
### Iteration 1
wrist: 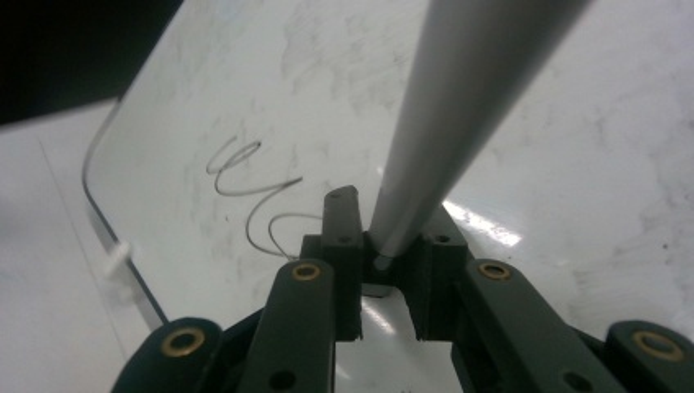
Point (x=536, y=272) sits 3.8 inches from the camera.
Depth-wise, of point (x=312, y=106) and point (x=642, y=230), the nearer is point (x=642, y=230).

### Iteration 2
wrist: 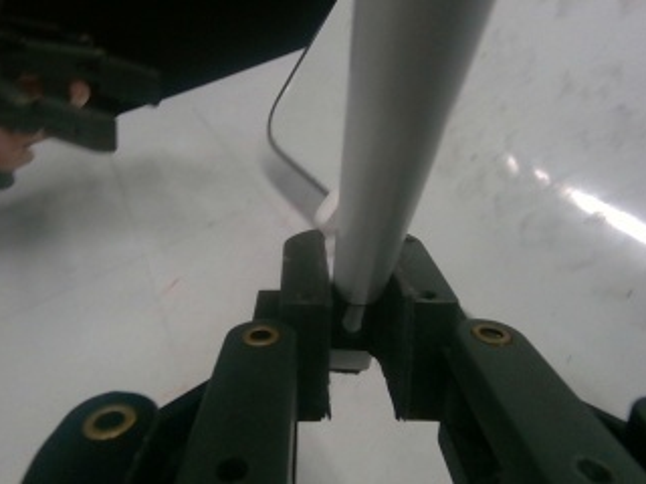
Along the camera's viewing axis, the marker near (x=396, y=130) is 1.8 inches out.
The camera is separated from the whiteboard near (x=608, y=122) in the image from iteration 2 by 6.4 inches.
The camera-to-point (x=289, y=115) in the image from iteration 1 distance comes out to 6.5 inches.
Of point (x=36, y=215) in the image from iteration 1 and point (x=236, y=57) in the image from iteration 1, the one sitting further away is point (x=36, y=215) in the image from iteration 1.
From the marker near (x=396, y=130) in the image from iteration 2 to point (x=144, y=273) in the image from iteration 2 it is 10.4 inches.
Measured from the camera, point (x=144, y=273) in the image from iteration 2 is 10.9 inches away.
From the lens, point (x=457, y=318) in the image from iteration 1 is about 2.9 inches away.
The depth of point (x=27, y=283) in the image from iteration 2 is 11.2 inches.
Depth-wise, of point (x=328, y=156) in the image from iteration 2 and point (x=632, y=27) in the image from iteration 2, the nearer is point (x=632, y=27) in the image from iteration 2.
